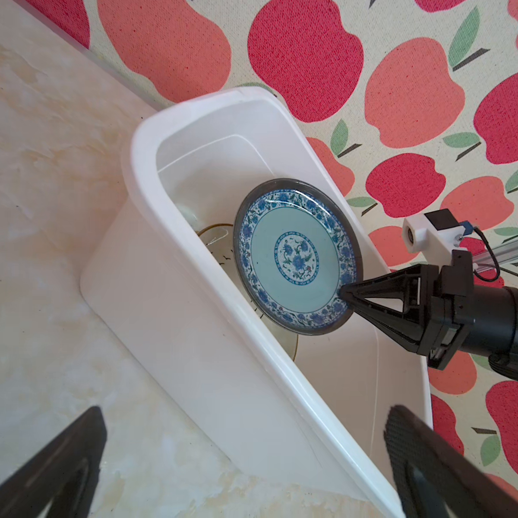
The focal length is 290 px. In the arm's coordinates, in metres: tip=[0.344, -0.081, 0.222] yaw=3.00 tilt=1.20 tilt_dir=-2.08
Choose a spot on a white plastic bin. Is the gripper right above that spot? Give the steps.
White plastic bin: pixel (142, 281)
Spot straight below the gripper: (61, 440)
Offset right in the image ≈ -0.004 m
Offset up in the image ≈ 0.087 m
Image right, in the arm's axes = (cos(yaw), sin(yaw)) = (cos(3.00), sin(3.00)) = (-0.990, 0.141)
Image up, in the arm's axes = (-sin(yaw), cos(yaw)) = (-0.141, -0.990)
Move = offset right × image right + offset up × image up = -0.004 × (-0.990, 0.141) + 0.087 × (-0.141, -0.990) = (-0.008, -0.087) m
Goal = tip + move = (0.344, -0.081) + (-0.008, -0.087) = (0.336, -0.168) m
Distance to move = √((-0.008)² + (-0.087)²) = 0.087 m
Lined up (within 0.02 m)? 0.087 ≥ 0.02, so no
